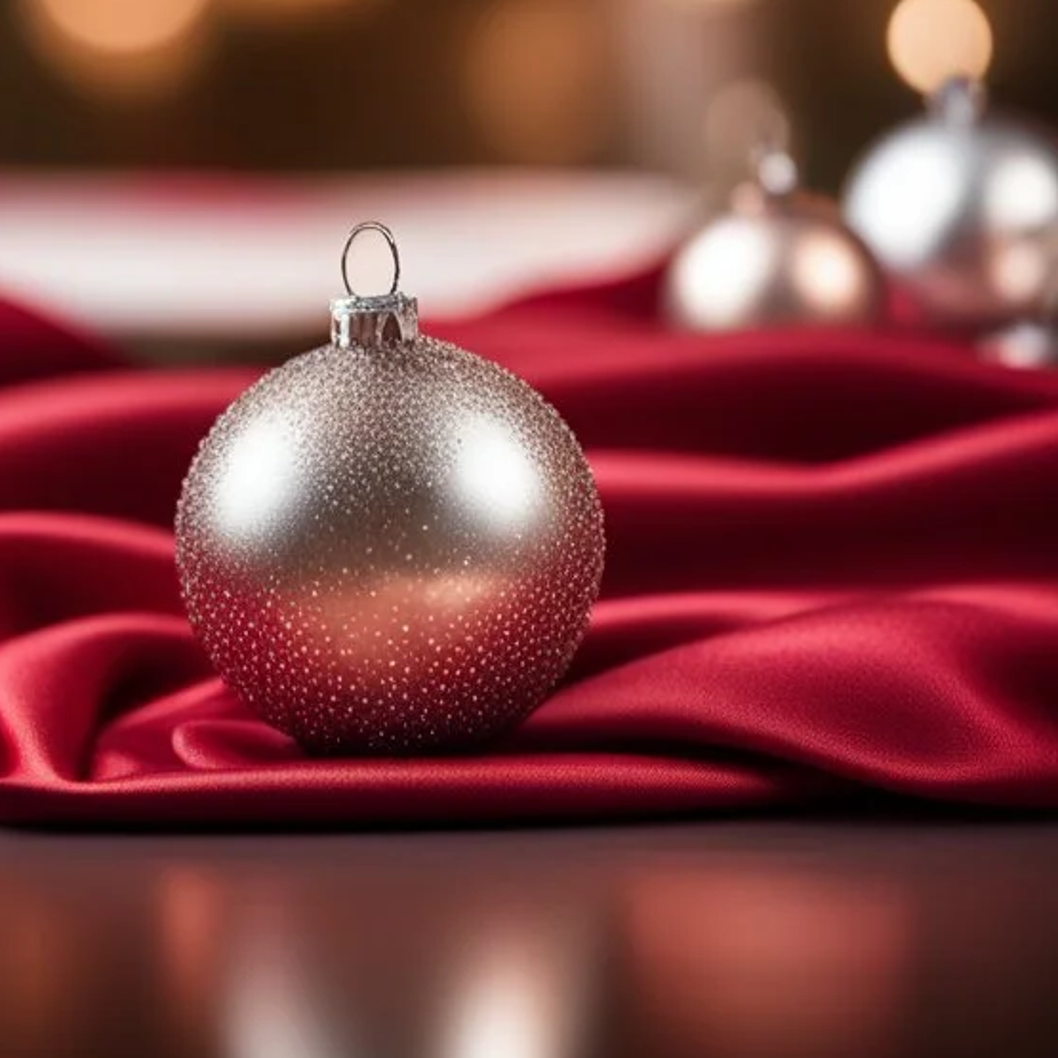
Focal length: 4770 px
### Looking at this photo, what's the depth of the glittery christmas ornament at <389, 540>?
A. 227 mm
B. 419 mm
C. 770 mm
C.

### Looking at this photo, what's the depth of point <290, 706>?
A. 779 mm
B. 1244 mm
A.

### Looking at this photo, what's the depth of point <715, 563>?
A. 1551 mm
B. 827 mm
B.

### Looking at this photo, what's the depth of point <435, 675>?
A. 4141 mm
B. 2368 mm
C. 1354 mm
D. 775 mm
D.

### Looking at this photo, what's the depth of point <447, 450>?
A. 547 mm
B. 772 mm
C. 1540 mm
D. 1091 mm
B.

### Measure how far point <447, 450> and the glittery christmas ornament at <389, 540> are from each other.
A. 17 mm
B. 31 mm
A.

